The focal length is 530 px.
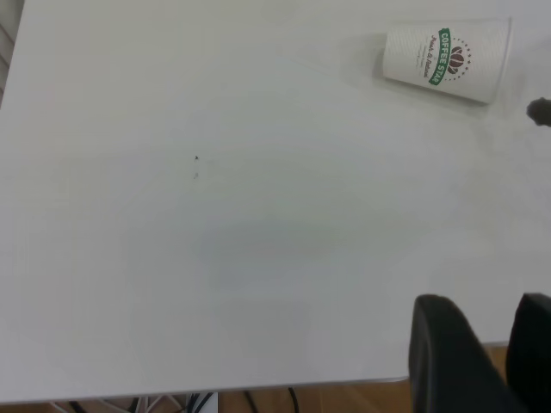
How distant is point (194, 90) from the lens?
593mm

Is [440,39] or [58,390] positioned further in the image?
[440,39]

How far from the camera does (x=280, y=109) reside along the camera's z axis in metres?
0.580

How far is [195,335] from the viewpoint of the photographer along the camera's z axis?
476 mm

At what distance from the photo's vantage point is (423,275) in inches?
19.49

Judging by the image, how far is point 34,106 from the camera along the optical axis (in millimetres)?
588

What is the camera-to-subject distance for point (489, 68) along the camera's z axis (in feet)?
1.720

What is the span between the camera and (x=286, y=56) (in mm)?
612

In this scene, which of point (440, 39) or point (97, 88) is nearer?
point (440, 39)

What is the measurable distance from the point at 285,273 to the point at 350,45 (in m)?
0.290

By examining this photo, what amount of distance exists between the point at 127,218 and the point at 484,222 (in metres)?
0.351

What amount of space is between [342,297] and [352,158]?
0.493 ft

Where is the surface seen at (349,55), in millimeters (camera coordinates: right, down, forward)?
(79, -182, 611)

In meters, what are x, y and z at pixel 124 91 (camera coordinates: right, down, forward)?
(-0.176, -0.136, 0.594)

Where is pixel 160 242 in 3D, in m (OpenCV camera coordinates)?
(-0.118, 0.029, 0.515)

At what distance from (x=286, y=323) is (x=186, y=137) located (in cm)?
22.9

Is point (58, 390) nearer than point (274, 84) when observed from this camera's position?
Yes

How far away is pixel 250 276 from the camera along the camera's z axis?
0.498 m

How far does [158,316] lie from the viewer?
48.4 centimetres

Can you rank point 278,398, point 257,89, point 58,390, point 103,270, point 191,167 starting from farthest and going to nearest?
point 278,398 > point 257,89 > point 191,167 > point 103,270 > point 58,390

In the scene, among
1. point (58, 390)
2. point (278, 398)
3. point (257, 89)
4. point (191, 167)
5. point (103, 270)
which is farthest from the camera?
point (278, 398)

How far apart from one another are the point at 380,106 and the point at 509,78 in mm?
148

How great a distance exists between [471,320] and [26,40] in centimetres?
58.1
